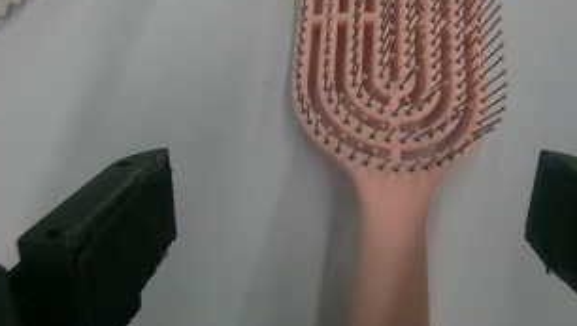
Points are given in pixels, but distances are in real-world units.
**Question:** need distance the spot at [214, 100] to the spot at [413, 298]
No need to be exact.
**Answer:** The spot at [214, 100] and the spot at [413, 298] sit about 101 mm from each other.

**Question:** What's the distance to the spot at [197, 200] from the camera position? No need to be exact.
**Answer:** The spot at [197, 200] sits 154 mm from the camera.

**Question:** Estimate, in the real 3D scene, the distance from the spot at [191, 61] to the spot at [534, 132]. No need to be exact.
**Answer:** From the spot at [191, 61] to the spot at [534, 132] it is 136 mm.

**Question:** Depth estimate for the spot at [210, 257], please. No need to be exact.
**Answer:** The depth of the spot at [210, 257] is 151 mm.

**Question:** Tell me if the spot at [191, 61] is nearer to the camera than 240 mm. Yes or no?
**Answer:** Yes

